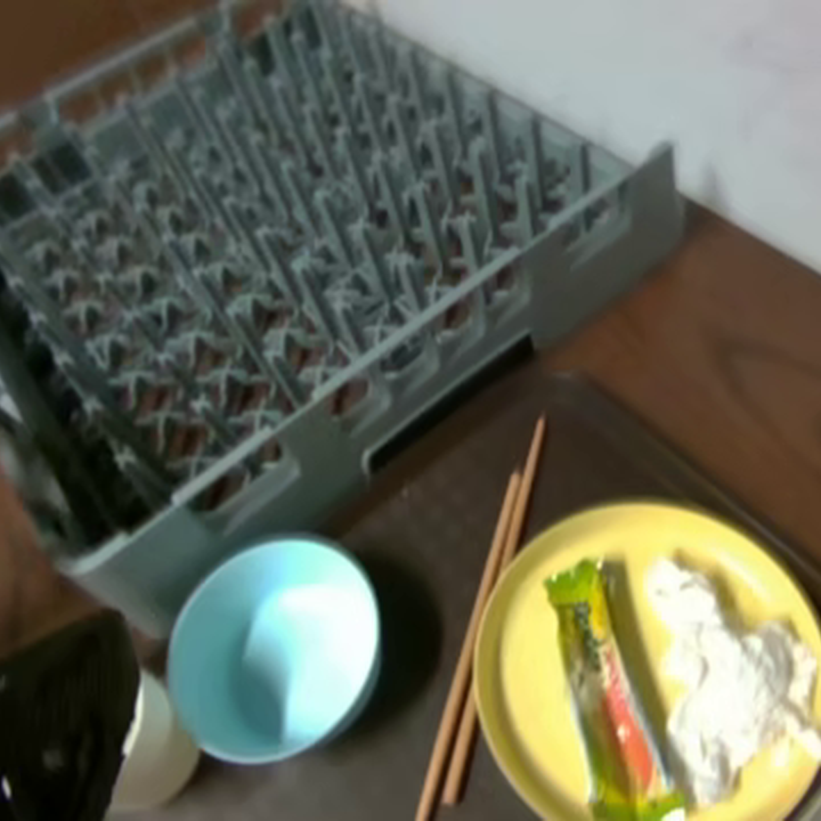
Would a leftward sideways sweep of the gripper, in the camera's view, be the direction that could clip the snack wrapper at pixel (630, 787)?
no
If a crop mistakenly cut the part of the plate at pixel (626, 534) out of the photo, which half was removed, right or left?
right
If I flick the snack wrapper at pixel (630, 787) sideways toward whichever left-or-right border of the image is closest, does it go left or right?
right
